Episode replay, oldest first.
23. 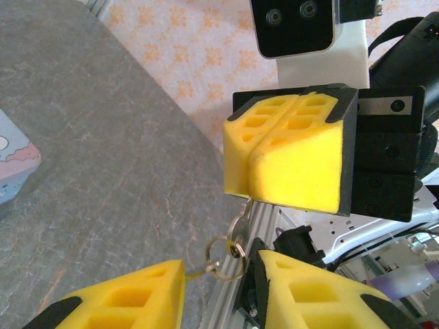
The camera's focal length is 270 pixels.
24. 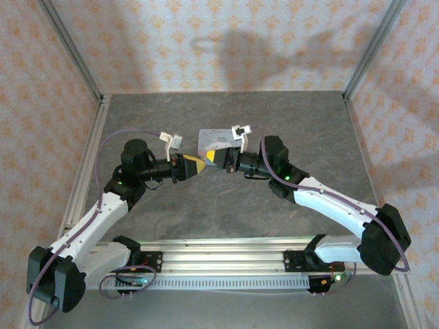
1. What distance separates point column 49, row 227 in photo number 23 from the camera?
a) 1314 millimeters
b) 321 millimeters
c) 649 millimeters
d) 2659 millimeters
b
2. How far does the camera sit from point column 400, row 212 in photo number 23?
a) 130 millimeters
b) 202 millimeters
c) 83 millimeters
a
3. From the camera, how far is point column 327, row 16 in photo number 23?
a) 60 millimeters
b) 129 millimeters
b
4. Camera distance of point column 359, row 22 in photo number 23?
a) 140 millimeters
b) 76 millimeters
a
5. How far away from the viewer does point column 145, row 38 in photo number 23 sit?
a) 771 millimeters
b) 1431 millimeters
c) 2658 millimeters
a
